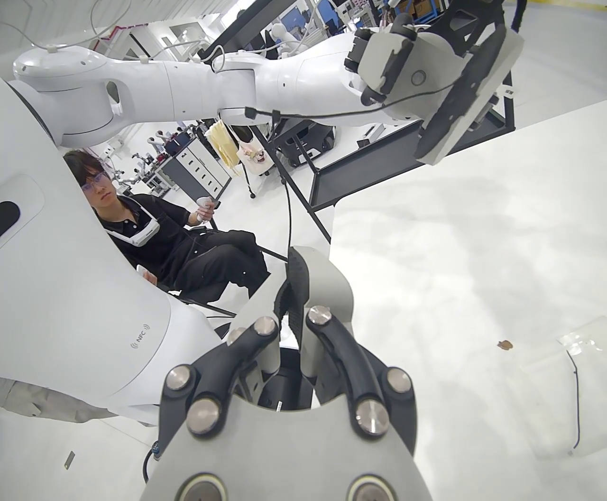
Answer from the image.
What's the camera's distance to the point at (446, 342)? 28.0 cm.
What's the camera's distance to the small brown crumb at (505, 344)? 24.8 cm.
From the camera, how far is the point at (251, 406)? 6.1 cm.
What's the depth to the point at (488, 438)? 20.8 cm.
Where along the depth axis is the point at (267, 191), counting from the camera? 168.4 cm.
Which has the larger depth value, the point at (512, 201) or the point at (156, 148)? The point at (156, 148).
